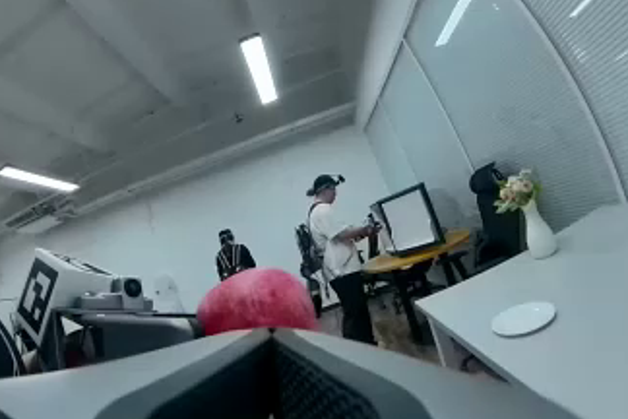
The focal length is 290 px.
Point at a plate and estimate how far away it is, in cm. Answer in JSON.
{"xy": [520, 317], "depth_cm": 55.2}
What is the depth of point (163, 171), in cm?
438.2
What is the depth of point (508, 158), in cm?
154.5
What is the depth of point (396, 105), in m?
2.948
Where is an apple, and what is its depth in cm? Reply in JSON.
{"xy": [256, 305], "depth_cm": 15.0}
